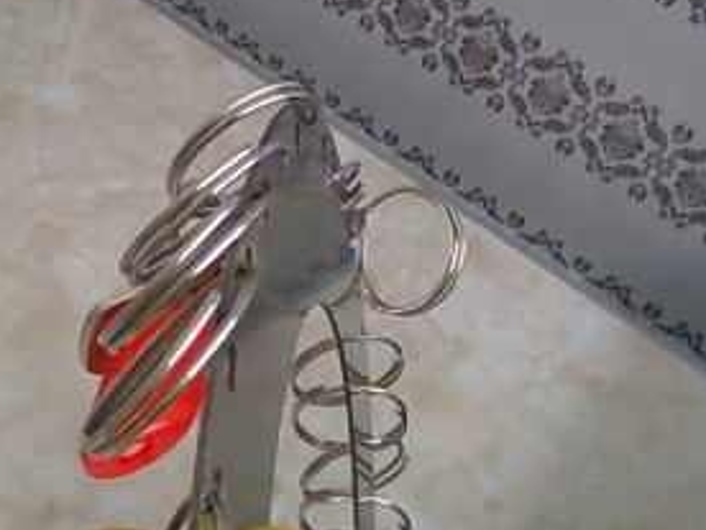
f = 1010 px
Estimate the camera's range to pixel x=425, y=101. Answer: 811 millimeters
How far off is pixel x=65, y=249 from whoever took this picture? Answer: 589 millimeters
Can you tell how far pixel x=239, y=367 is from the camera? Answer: 90 millimeters
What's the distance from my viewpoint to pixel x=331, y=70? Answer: 837 millimeters
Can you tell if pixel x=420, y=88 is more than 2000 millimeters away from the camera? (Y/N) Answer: N
